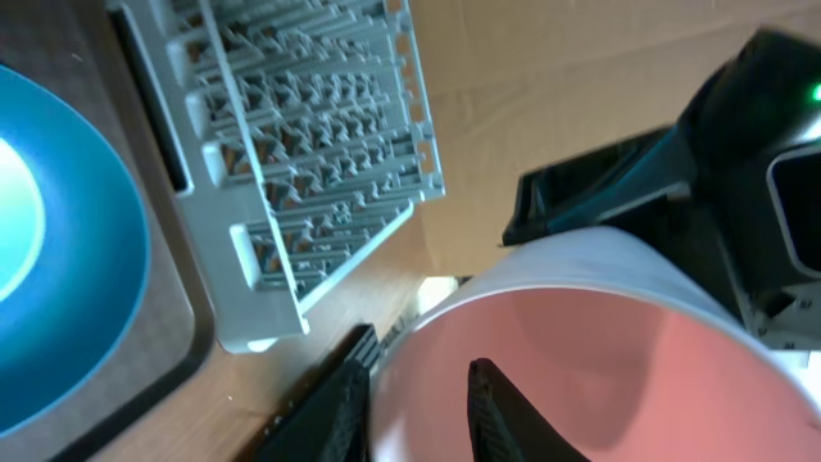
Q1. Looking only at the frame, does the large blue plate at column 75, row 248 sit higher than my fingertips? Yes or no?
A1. yes

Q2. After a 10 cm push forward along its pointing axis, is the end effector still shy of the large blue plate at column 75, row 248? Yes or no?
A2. yes

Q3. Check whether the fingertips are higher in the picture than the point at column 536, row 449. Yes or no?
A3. yes

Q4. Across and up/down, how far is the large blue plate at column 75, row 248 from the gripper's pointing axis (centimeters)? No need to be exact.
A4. left 24, down 6

